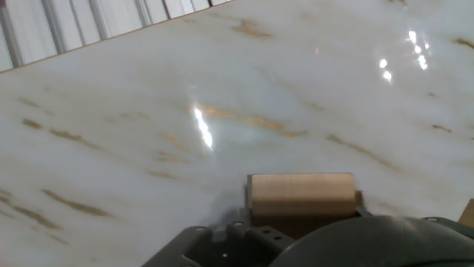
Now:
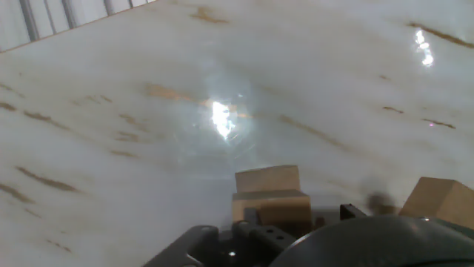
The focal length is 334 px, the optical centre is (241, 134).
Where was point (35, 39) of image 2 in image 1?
[62, 51]
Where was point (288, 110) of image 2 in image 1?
[334, 129]
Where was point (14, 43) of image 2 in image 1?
[39, 54]
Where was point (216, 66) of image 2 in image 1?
[259, 82]
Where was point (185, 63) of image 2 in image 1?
[226, 78]
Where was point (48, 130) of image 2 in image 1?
[78, 150]
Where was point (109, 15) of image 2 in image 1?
[145, 26]
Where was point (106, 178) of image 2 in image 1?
[142, 201]
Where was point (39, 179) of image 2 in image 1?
[68, 203]
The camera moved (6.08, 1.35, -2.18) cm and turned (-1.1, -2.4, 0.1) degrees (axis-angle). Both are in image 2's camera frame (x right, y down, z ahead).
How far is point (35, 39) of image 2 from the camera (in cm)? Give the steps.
In image 1: (62, 51)
Lens distortion: small
Without the rotation = (62, 51) rotated by (1.1, 2.4, -0.1) degrees = (79, 46)
Shift in x = 79 − 35 = 44 px
Pixels from centre = 79 − 241 = -162 px
Depth = (focal length × move right − pixels from centre × move ahead) / shift = (334 × 6.08 − (-162) × (-2.18)) / 44 = (2030.72 − 353.16) / 44 = 1677.56 / 44 = 38.1 cm
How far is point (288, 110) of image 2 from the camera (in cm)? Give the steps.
In image 1: (334, 129)
Lens distortion: small
Without the rotation = (334, 129) rotated by (1.1, 2.4, -0.1) degrees = (349, 122)
Shift in x = 349 − 288 = 61 px
Pixels from centre = 349 − 241 = 108 px
Depth = (focal length × move right − pixels from centre × move ahead) / shift = (334 × 6.08 − 108 × (-2.18)) / 61 = (2030.72 − (-235.44)) / 61 = 2266.16 / 61 = 37.2 cm
